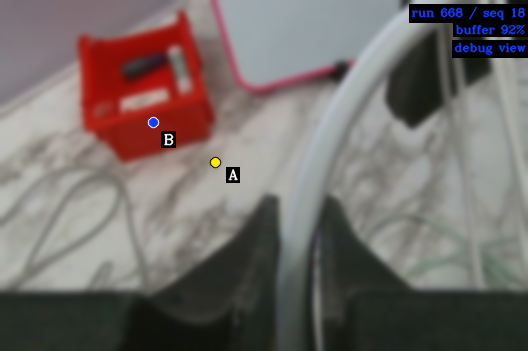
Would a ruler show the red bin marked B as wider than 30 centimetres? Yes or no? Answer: no
